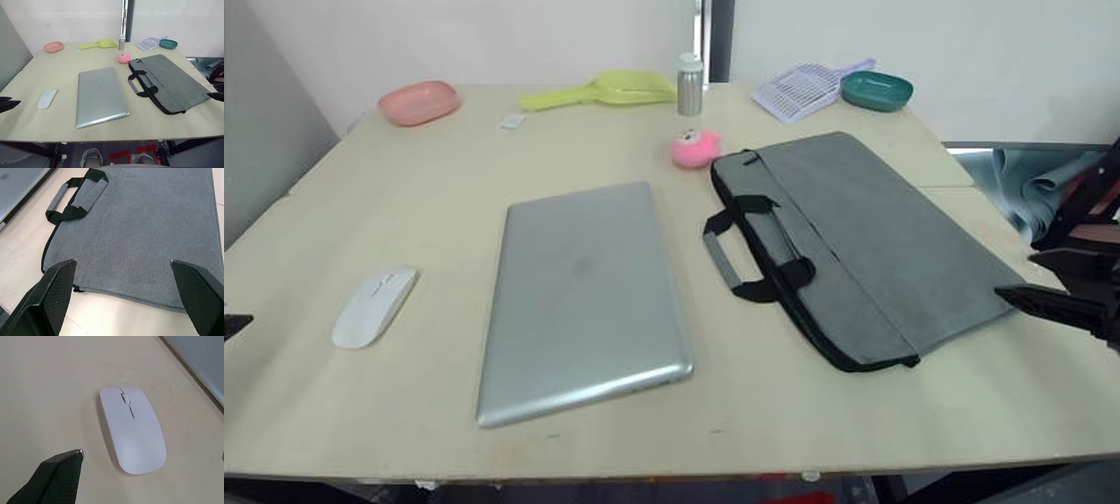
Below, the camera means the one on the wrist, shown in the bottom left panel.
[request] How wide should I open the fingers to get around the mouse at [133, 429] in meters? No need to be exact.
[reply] 0.06
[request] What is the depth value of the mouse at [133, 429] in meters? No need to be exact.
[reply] 0.22
